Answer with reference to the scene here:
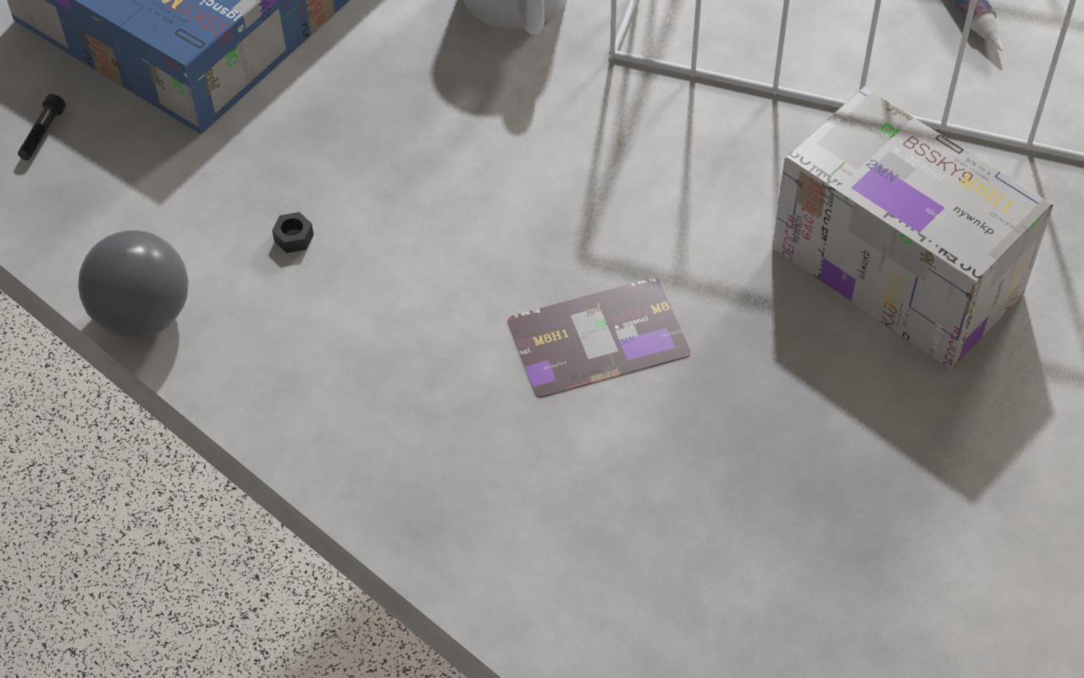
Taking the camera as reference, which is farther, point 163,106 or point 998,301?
point 163,106

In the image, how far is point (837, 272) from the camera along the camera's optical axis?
1.013 meters

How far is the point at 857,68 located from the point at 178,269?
1.361 ft

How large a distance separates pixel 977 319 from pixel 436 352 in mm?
282

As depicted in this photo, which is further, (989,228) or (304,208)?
(304,208)

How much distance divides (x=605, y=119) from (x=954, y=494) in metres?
0.303

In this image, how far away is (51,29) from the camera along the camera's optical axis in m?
1.122

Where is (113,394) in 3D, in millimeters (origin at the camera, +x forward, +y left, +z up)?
(2100, 473, -61)

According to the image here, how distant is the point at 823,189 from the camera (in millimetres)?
973

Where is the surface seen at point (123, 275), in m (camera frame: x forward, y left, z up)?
(0.970, 0.214, 0.032)

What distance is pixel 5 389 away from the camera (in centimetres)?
210.6

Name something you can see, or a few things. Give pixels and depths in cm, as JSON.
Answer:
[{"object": "card", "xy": [598, 336], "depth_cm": 100.9}, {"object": "box", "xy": [908, 225], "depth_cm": 95.3}]

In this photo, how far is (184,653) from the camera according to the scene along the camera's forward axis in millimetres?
1920

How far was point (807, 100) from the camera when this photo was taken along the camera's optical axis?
1101mm

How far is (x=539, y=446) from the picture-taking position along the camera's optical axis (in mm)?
972

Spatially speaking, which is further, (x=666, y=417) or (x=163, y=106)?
(x=163, y=106)

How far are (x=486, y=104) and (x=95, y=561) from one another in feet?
3.427

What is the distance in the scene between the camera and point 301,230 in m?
1.053
